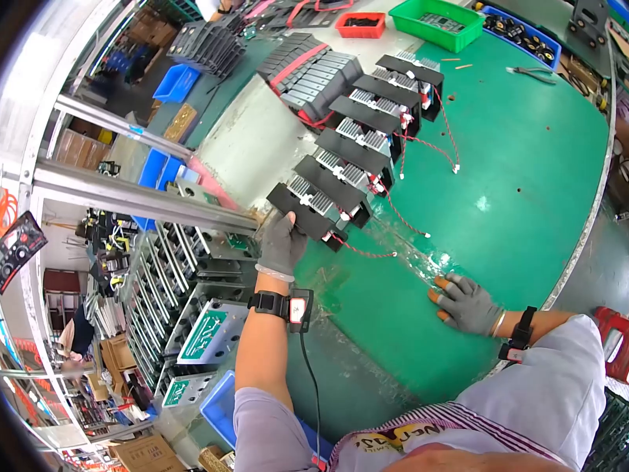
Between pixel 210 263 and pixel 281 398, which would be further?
pixel 210 263

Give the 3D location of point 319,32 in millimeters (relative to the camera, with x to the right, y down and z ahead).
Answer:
(-3, -728, 639)

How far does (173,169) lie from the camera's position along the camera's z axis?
2.457 feet

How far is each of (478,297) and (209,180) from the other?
77.6cm

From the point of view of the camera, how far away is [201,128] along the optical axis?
2.539 ft

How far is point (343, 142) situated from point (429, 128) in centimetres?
21.9

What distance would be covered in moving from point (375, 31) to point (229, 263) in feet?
2.536

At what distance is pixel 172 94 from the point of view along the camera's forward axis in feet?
2.733

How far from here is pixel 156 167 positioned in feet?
2.657

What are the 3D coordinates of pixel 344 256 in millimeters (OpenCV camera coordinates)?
(61, 42, 498)

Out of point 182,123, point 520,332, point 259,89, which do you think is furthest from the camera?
point 182,123

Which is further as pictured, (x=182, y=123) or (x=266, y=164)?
(x=182, y=123)

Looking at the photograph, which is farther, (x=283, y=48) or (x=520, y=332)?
(x=283, y=48)

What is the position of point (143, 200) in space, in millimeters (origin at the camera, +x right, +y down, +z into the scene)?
(-280, -55, 318)

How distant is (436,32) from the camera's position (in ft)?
1.302

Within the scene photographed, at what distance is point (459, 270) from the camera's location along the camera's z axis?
0.401 metres

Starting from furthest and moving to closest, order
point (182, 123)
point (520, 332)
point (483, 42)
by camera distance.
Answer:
point (182, 123)
point (483, 42)
point (520, 332)

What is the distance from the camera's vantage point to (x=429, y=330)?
40.4 cm

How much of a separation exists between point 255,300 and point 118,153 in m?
1.733

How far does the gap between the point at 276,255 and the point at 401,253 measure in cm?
24.0

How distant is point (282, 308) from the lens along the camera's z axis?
36.3 centimetres

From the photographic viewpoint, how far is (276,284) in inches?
15.07

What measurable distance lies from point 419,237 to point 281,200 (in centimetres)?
27.0
